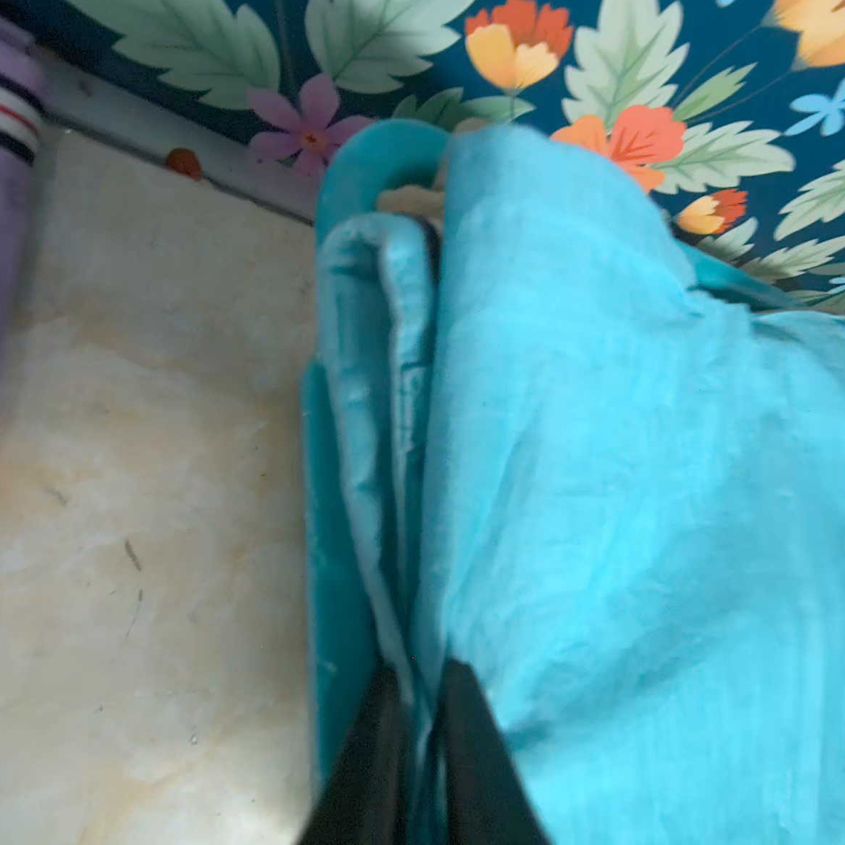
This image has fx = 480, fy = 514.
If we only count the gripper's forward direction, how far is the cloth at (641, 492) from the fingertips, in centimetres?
The axial distance from the jaws to the cloth at (641, 492) is 5.4 cm.

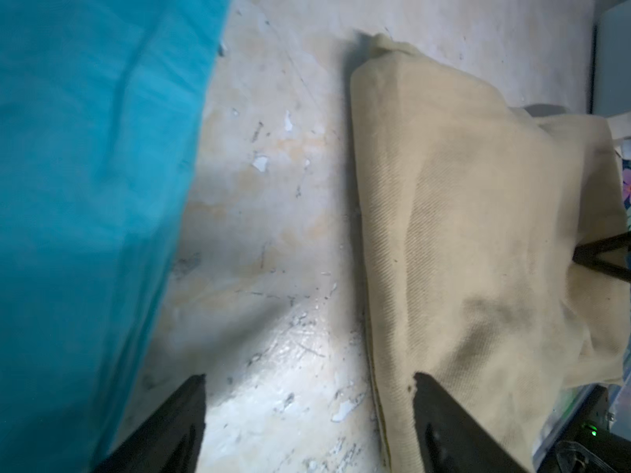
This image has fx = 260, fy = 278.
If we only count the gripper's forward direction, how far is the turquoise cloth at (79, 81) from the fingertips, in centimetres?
The axial distance from the jaws to the turquoise cloth at (79, 81) is 1.1 cm.

